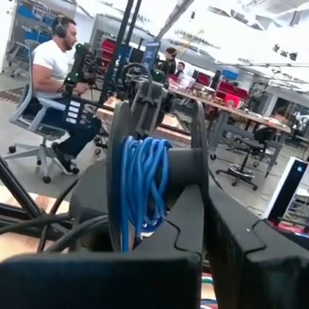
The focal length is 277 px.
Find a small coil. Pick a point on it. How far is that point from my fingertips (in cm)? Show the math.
Where the fingertips would meet: pixel (202, 199), depth ≈ 10.9 cm
Small coil: pixel (141, 185), depth ≈ 11.4 cm
Forward = object depth − fingertip depth = 11.4 − 10.9 = 0.5 cm
Right of the fingertips ≈ -2.5 cm
Down from the fingertips ≈ -0.5 cm
Total distance = √(forward² + right² + down²) = √(0.5² + (-2.5)² + (-0.5)²) = 2.6 cm
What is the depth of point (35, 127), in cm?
223.3
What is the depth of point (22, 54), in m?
4.904
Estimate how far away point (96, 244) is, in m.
0.241
